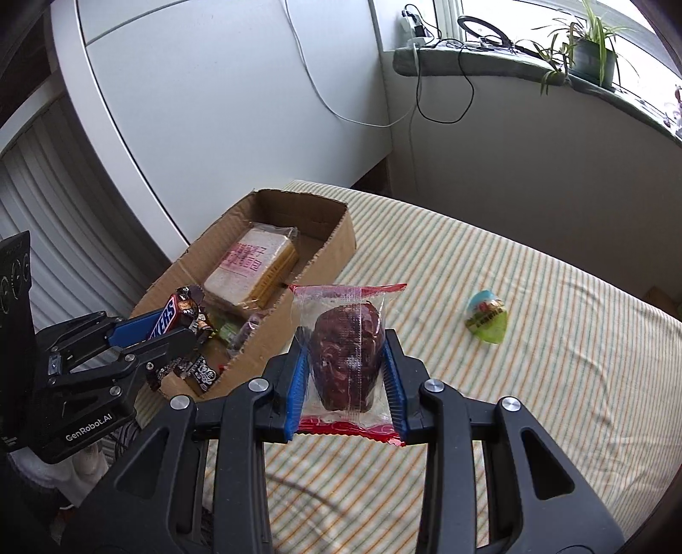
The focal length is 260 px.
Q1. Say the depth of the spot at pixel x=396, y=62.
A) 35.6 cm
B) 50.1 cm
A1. B)

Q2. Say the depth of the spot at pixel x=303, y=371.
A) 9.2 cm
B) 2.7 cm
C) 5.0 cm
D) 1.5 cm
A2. A)

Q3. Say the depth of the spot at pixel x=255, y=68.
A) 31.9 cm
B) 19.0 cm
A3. A)

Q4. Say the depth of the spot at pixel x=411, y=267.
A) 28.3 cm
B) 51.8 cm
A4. A)

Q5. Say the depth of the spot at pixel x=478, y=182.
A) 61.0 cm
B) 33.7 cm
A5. A)

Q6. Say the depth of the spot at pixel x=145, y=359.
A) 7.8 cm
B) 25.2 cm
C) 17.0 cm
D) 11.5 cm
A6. D)

